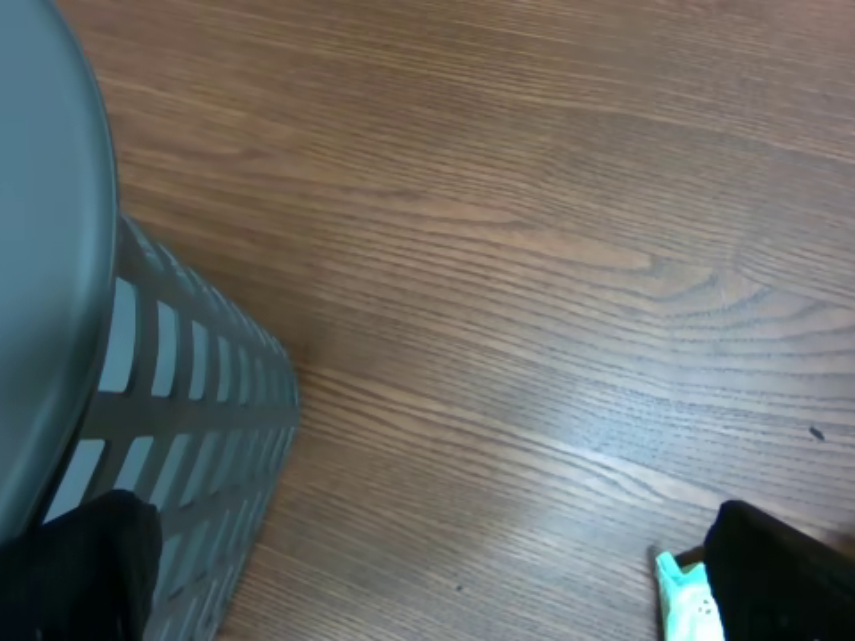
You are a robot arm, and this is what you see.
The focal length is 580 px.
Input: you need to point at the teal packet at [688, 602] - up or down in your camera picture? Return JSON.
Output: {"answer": "down"}
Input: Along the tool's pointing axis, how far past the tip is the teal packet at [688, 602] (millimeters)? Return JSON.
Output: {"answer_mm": 134}
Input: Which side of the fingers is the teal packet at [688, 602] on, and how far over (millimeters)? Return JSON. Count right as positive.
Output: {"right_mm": 136}
